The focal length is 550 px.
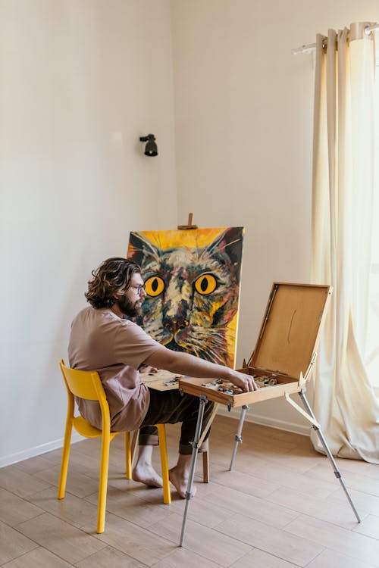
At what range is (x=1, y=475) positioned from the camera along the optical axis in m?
2.81

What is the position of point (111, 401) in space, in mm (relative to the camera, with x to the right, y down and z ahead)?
(-318, 482, 2258)

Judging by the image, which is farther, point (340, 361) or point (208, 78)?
point (208, 78)

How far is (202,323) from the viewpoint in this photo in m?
2.82

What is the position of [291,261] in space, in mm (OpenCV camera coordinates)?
(609, -134, 3297)

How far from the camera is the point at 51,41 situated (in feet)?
10.1

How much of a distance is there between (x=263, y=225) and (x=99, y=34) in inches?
60.0

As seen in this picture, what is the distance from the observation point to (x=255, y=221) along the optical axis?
346 cm

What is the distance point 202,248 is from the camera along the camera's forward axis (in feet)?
9.64

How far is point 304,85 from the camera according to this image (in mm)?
3141

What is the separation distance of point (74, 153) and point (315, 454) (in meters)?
2.18

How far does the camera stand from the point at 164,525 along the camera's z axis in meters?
2.26

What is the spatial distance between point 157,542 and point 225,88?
8.77 ft

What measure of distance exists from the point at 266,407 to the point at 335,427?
609 mm

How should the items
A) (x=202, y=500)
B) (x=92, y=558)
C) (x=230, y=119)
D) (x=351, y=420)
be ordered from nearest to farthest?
1. (x=92, y=558)
2. (x=202, y=500)
3. (x=351, y=420)
4. (x=230, y=119)

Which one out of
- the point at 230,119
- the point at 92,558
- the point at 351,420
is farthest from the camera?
the point at 230,119

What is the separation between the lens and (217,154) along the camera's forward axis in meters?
3.62

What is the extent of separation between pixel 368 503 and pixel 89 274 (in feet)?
6.44

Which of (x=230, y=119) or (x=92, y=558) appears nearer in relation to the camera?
(x=92, y=558)

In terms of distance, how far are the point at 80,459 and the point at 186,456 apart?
781 mm

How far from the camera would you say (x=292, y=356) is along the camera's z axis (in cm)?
242

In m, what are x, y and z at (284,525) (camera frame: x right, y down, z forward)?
(0.38, 0.98, 2.23)

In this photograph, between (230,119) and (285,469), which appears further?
(230,119)
